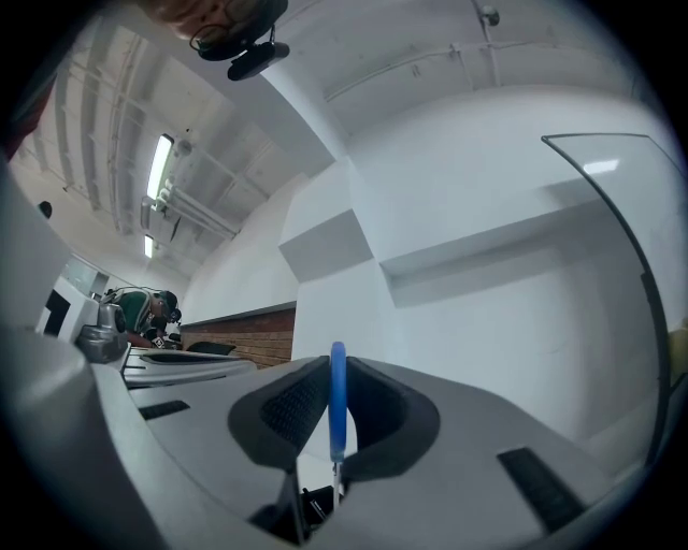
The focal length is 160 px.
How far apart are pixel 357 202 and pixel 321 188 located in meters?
0.264

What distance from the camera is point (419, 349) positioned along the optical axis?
54.4cm

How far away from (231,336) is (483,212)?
2.024 m

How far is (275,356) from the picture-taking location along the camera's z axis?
0.946m

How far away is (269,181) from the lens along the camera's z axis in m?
1.849

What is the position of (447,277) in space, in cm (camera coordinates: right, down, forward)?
(42.2, 0.7, 58.9)

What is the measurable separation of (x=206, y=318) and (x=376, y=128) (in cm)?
282.2

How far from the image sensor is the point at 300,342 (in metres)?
0.632

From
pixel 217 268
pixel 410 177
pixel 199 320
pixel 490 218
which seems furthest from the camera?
pixel 217 268

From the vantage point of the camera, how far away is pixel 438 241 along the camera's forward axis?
20.22 inches

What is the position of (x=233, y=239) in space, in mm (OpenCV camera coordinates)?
(-1735, -587, 2256)

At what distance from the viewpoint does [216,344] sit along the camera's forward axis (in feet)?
2.159

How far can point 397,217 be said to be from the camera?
65.4 centimetres

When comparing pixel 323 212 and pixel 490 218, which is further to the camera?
pixel 323 212

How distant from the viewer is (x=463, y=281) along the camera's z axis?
54.7 cm

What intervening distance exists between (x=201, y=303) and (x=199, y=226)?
1.529m

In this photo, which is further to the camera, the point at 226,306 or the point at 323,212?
the point at 226,306

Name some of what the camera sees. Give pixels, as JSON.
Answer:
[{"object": "blue-handled scissors", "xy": [339, 415]}]
